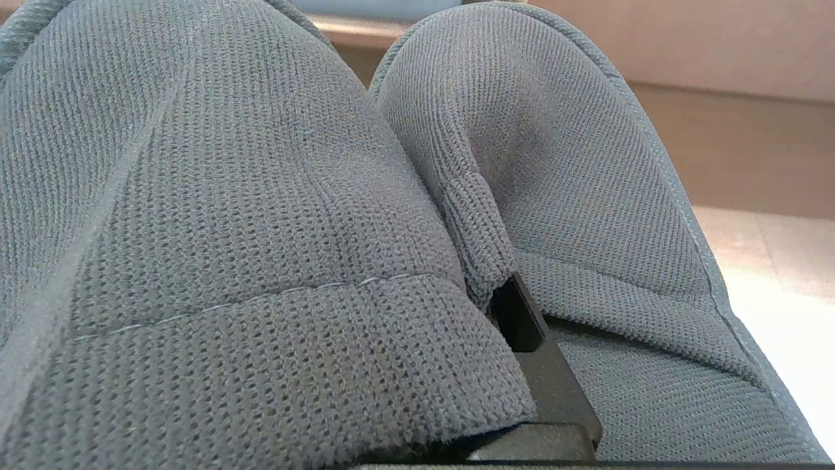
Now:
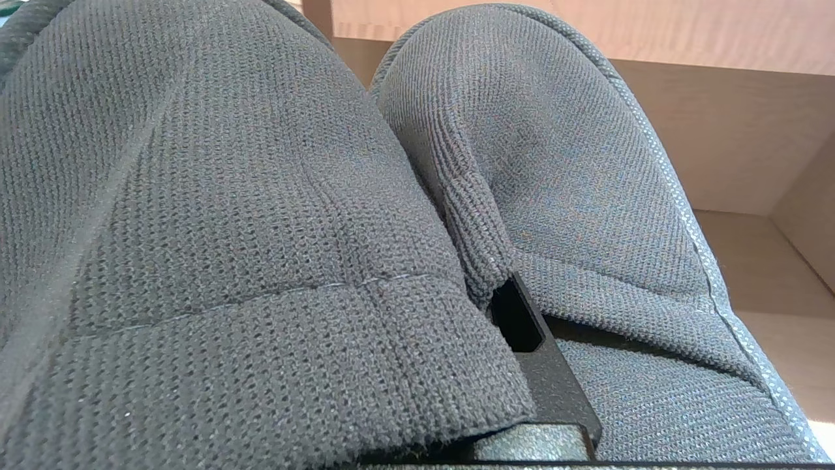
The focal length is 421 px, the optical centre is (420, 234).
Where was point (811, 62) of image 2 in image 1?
out of view
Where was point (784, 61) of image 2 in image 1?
out of view
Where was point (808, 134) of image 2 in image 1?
out of view
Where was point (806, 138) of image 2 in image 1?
out of view
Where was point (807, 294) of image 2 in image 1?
out of view
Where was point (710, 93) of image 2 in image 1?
out of view
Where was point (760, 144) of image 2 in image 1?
out of view
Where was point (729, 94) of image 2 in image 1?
out of view
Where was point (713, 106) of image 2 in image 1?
out of view
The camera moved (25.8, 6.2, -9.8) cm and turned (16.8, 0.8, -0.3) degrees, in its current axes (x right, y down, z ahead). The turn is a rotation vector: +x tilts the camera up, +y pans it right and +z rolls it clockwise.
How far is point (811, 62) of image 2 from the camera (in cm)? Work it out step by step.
Match in image 1: out of view, so can't triangulate
Estimated depth ≈ 49.3 cm
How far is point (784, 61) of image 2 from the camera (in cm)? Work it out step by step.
Match in image 1: out of view, so can't triangulate
Estimated depth ≈ 49.6 cm
